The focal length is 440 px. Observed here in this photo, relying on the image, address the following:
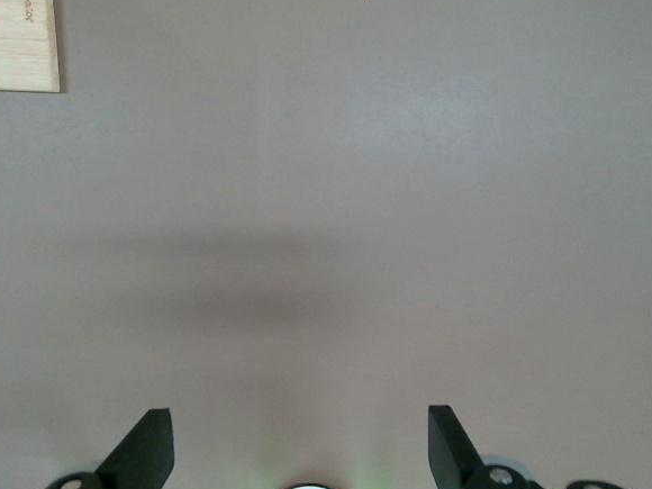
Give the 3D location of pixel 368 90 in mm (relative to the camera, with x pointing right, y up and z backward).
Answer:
(57, 209, -595)

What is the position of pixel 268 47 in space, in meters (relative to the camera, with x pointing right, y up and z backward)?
(-0.078, 0.265, -0.591)

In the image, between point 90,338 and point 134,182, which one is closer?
point 134,182

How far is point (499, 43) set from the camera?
57.6 cm

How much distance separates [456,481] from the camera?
0.115 metres

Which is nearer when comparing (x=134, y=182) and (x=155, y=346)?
(x=134, y=182)

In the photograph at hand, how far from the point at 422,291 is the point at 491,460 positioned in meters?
0.307

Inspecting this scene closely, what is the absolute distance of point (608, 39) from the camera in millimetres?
569

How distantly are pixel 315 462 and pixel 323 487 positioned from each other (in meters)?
0.047

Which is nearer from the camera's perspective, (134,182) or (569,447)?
(134,182)

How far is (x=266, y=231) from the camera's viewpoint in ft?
2.085

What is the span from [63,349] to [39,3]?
49.8 centimetres

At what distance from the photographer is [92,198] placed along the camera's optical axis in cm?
63.8

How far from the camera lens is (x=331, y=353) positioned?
66.4cm

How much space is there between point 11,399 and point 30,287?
0.658 ft

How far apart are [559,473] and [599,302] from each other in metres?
0.290

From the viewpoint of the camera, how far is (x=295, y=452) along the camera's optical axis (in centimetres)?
69.8

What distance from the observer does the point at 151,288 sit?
0.659 meters

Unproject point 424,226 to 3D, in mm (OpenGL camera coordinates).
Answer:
(141, 26, -624)

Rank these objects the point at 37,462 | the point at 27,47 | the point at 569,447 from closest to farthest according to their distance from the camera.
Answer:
the point at 27,47
the point at 569,447
the point at 37,462

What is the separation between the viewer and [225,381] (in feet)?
2.234

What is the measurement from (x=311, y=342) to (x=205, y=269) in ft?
0.640

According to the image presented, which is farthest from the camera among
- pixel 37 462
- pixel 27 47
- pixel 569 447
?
pixel 37 462
